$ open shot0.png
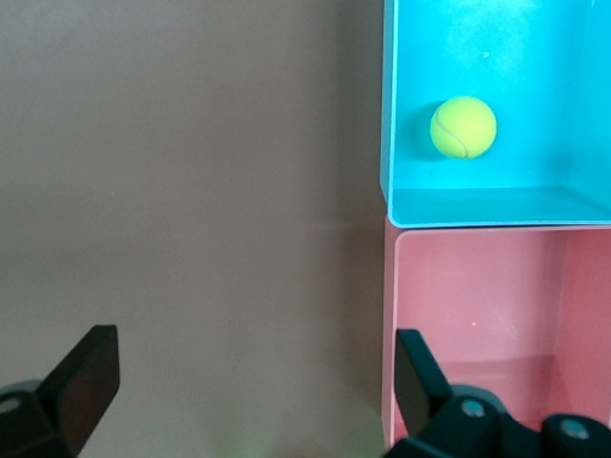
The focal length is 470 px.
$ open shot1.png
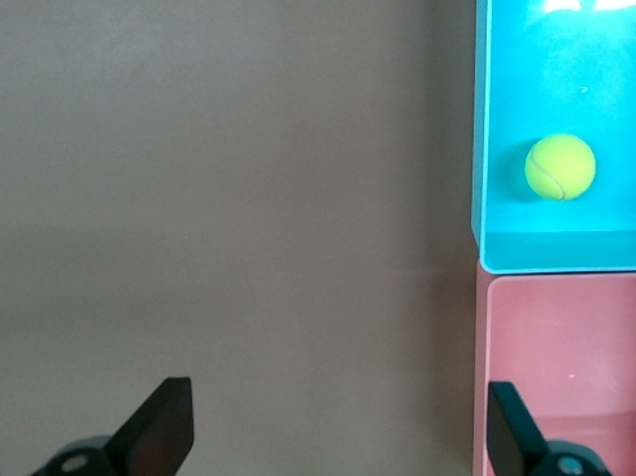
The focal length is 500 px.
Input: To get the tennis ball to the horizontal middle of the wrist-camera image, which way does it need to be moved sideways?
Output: Left.
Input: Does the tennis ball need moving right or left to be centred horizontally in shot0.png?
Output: Left.
